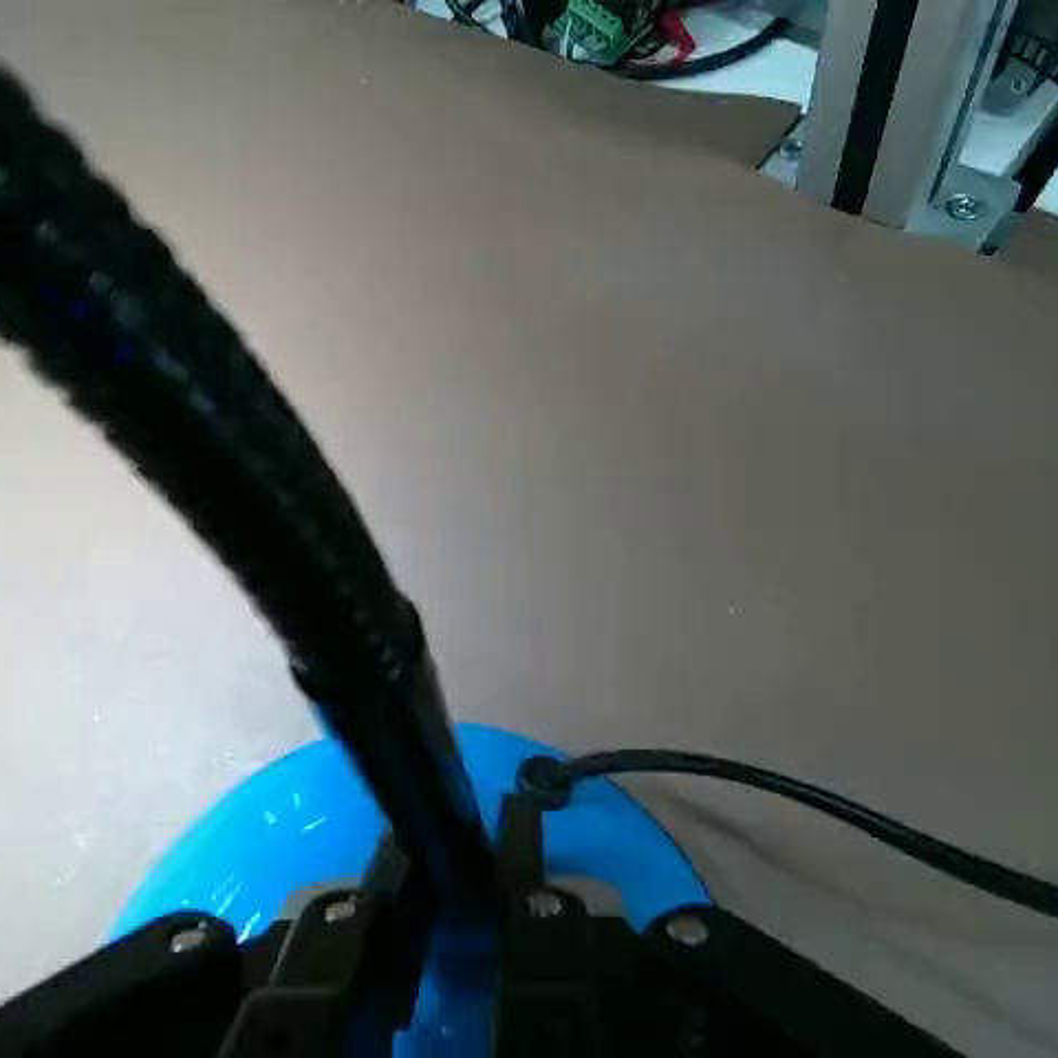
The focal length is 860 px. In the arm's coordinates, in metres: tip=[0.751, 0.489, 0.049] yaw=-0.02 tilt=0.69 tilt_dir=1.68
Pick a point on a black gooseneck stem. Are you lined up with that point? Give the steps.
Black gooseneck stem: pixel (252, 552)
Spot straight below the gripper: (471, 831)
Gap right in the image ≈ 0.002 m
Gap up in the image ≈ -0.006 m, after correcting for the viewing angle (in raw pixels, the point is above the landing spot)
Image right, in the arm's axes = (cos(yaw), sin(yaw)) = (cos(-0.02), sin(-0.02)) = (1.000, -0.020)
Image up, in the arm's axes = (-sin(yaw), cos(yaw)) = (0.020, 1.000)
Move = gap right * image right + gap up * image up = 0.002 * (1.000, -0.020) + (-0.006) * (0.020, 1.000) = (0.002, -0.006) m
New position = tip + move = (0.751, 0.489) + (0.002, -0.006) = (0.753, 0.483) m
Length of the move = sqrt(0.002^2 + (-0.006)^2) = 0.006 m
Lined up (within 0.02 m)? 0.006 < 0.02, so yes
